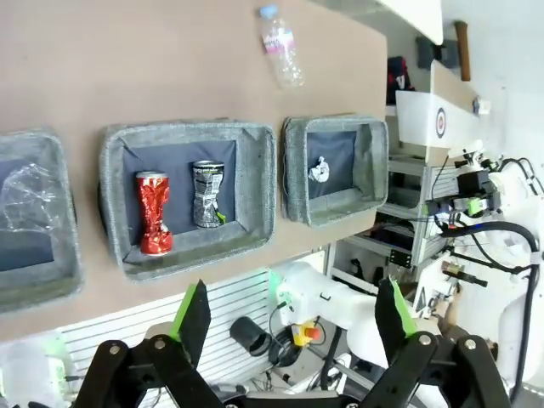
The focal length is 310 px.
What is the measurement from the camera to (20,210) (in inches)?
14.03

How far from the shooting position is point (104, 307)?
46.7cm

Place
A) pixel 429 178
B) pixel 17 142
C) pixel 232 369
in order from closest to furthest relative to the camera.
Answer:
pixel 17 142
pixel 429 178
pixel 232 369

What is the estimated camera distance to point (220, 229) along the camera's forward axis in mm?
516

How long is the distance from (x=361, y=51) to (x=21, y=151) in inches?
25.80

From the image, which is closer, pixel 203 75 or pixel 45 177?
pixel 45 177

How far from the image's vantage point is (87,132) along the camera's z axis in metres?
0.390

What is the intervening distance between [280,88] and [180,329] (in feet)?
1.610

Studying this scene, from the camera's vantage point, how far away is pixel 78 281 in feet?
1.310

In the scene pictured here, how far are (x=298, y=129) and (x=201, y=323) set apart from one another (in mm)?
422

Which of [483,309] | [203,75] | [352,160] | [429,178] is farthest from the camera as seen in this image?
[483,309]

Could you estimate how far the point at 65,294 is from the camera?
365 millimetres

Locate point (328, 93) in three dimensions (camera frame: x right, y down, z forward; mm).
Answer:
(106, -227, 569)

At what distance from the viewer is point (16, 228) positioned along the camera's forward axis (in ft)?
1.173

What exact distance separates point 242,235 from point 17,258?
1.303ft

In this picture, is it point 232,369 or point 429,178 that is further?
point 232,369

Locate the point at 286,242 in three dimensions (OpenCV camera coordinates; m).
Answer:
(0.023, 0.067, 0.603)

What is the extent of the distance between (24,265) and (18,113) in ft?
0.786

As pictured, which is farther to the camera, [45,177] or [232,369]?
[232,369]

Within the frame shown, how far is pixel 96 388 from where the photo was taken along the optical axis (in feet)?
0.239

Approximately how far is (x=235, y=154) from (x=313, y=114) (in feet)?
0.585

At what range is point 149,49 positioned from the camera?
39.9 centimetres

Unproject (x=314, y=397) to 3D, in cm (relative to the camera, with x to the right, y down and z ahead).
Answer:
(1.2, 5.6, 7.9)
